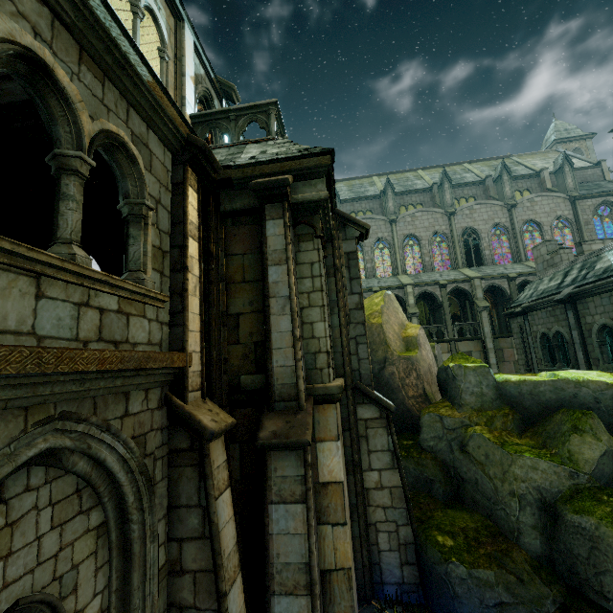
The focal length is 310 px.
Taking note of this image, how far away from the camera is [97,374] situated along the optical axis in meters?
2.79

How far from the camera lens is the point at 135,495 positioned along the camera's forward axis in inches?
138

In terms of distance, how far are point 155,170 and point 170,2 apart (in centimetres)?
657

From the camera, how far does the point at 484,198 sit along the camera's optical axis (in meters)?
35.9

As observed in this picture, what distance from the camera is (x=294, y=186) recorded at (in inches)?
230

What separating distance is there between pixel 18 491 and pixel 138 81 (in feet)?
14.6

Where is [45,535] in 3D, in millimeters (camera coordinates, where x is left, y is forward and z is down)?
(2255, 2648, 1982)

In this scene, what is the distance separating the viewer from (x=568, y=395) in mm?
6508

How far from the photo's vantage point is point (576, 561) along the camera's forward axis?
5137 mm

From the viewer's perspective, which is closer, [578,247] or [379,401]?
[379,401]

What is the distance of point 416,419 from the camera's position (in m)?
9.13

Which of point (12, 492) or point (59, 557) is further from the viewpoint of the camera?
point (59, 557)

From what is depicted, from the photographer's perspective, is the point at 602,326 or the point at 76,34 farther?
the point at 602,326

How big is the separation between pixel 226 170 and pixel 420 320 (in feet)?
149

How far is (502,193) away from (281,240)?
117 feet

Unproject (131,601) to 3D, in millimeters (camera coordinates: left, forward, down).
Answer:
(1885, 3305, 3176)

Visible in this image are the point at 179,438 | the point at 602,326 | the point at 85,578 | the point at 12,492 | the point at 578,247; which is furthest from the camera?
the point at 578,247

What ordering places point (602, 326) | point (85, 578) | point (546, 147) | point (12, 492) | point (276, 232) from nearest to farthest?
1. point (12, 492)
2. point (85, 578)
3. point (276, 232)
4. point (602, 326)
5. point (546, 147)

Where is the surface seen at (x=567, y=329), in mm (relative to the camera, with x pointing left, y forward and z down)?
(-12062, 14164, 1084)

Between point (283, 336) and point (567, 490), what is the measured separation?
5779 millimetres

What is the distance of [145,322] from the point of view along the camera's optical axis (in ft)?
12.5

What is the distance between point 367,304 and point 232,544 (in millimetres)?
9655

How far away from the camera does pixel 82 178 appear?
3.16 meters
